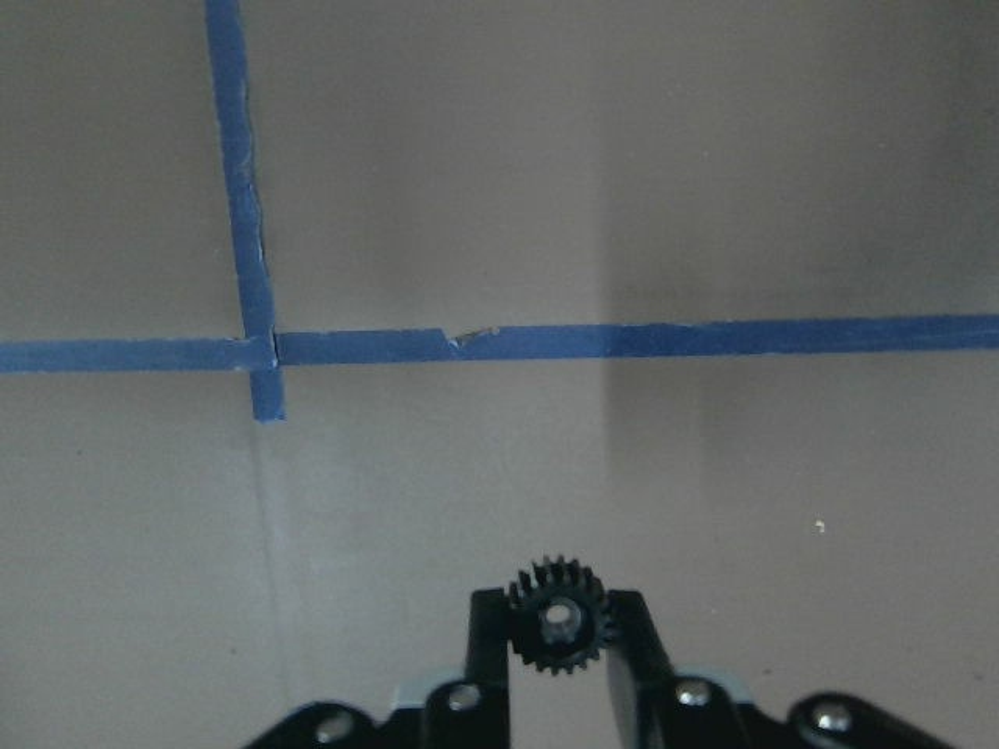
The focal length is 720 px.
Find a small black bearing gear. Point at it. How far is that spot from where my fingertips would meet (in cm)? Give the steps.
Where the fingertips would meet: at (557, 641), depth ≈ 16.0 cm
Small black bearing gear: at (559, 607), depth ≈ 14.9 cm
Forward = object depth - fingertip depth = 14.9 - 16.0 = -1.1 cm
Right of the fingertips ≈ 0.0 cm
Down from the fingertips ≈ -1.1 cm
Total distance = sqrt(forward^2 + right^2 + down^2) = sqrt((-1.1)^2 + 0.0^2 + (-1.1)^2) = 1.6 cm
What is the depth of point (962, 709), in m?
0.23
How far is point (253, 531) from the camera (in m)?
0.23
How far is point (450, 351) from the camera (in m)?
0.21
